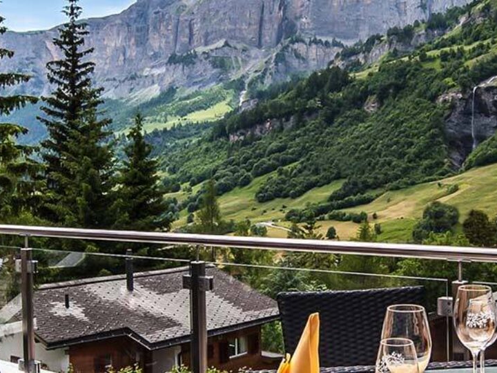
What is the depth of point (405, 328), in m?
1.880
